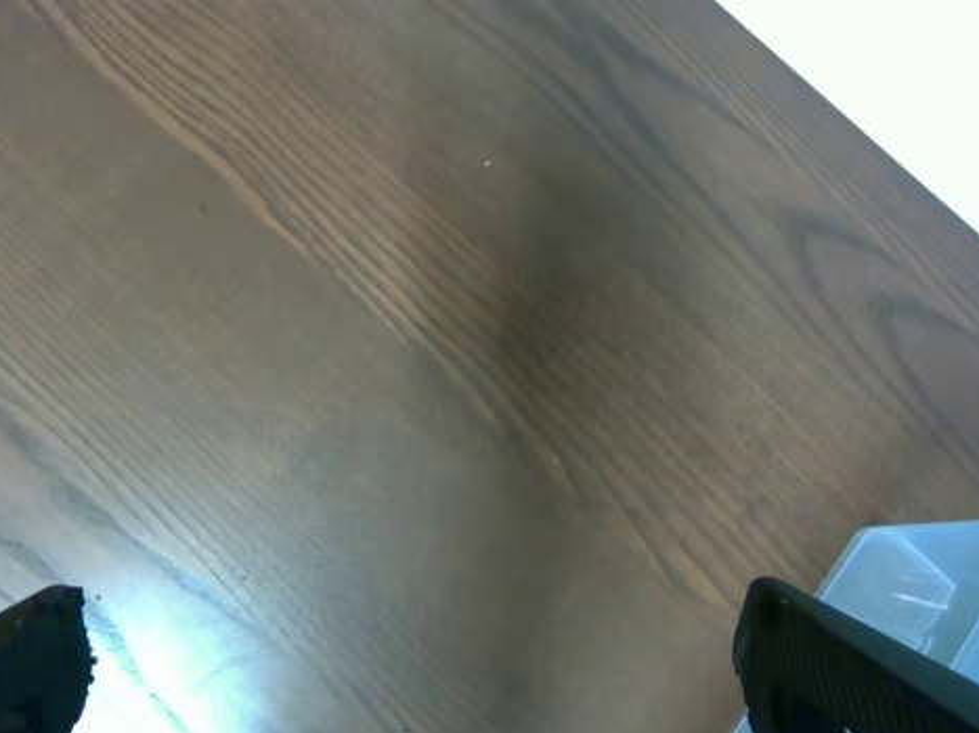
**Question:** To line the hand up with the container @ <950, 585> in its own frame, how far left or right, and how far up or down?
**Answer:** right 30.5 cm and down 19.3 cm

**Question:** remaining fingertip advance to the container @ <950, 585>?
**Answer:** around 21.3 cm

